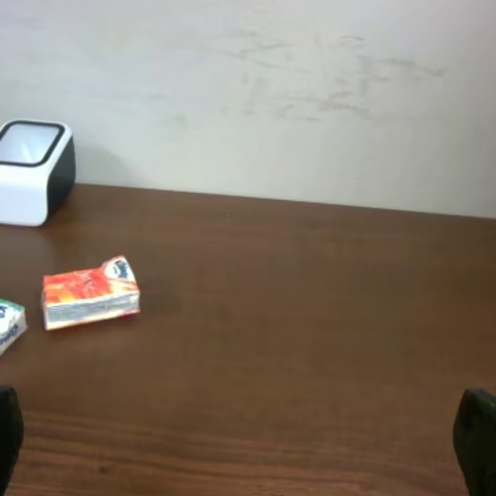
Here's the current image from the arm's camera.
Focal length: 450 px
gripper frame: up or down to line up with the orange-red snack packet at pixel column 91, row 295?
down

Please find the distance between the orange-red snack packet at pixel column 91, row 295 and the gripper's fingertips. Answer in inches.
11.3

